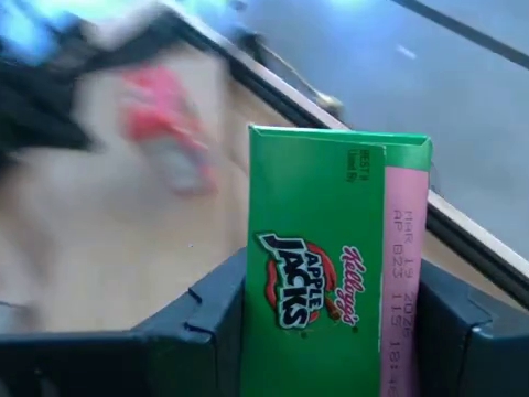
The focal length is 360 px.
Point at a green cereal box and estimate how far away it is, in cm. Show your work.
Pixel: (314, 243)
Edges: (247, 261), (420, 267)
Span in pixels = sqrt((420 - 247)**2 + (267 - 261)**2) = 173 px
Actual span ~ 3.8 cm
Distance from the camera = focal length * actual span / span in pixels = 360 * 3.8 / 173 = 7.9 cm
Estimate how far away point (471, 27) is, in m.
1.718
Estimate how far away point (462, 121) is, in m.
1.490
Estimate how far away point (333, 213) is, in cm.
7.9
